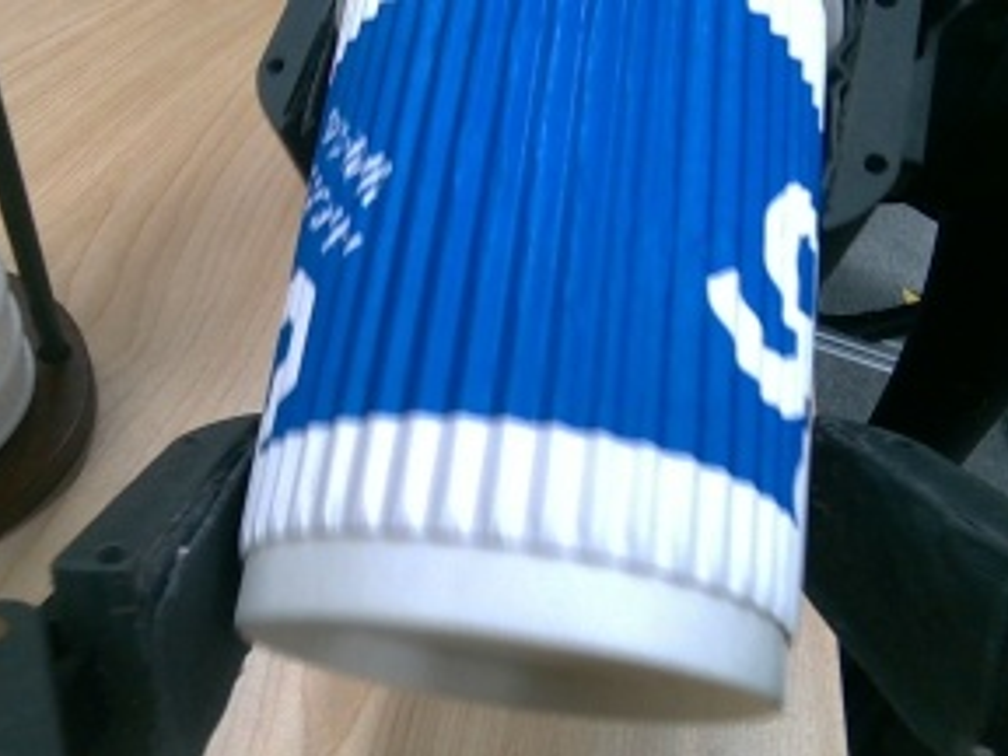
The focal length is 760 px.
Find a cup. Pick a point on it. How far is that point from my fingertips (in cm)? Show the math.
Where the fingertips would meet: pixel (520, 470), depth ≈ 11.4 cm
Cup: pixel (523, 516), depth ≈ 5.6 cm
Forward = object depth − fingertip depth = 5.6 − 11.4 = -5.8 cm
Right of the fingertips ≈ -0.5 cm
Down from the fingertips ≈ 0.0 cm
Distance = √(forward² + right² + down²) = √((-5.8)² + (-0.5)² + 0.0²) = 5.8 cm
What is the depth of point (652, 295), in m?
0.062
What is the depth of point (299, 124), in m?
0.115
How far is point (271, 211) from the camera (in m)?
0.287
